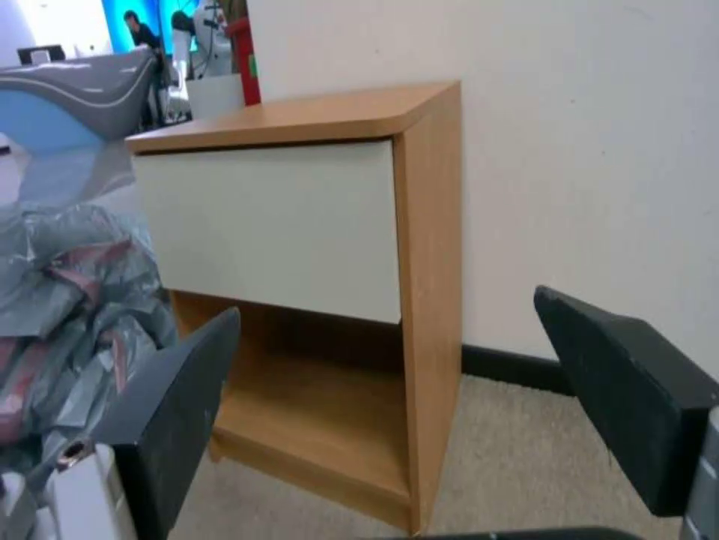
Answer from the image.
A straight line from the surface at (x=395, y=80) to the surface at (x=693, y=445) would be 662 millimeters long.
Taking the surface at (x=654, y=478) as the reference, the surface at (x=569, y=280) is farther away by 588 millimeters.
Given the surface at (x=421, y=475) and the surface at (x=211, y=91), the farther one from the lens is the surface at (x=211, y=91).
Of the two, the surface at (x=395, y=80) and the surface at (x=663, y=468), the farther is the surface at (x=395, y=80).
